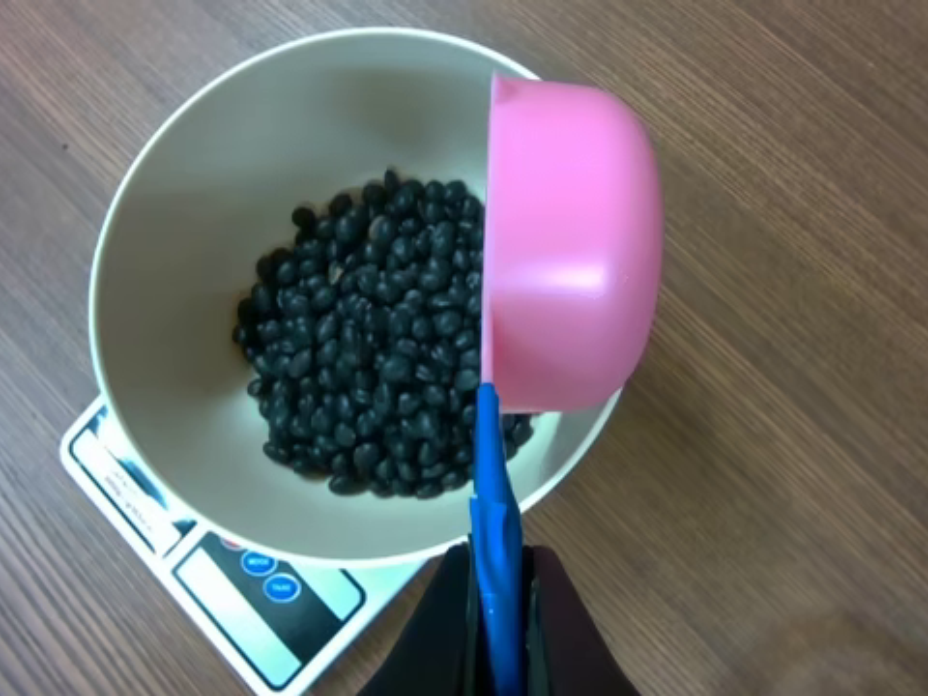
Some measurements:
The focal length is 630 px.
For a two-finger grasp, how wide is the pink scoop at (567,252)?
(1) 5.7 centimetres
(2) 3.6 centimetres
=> 2
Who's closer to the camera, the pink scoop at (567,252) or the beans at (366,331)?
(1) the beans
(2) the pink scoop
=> 2
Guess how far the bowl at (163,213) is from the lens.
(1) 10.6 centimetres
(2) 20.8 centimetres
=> 2
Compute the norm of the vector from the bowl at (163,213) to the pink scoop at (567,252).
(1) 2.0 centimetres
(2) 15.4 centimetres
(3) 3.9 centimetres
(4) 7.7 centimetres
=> 2
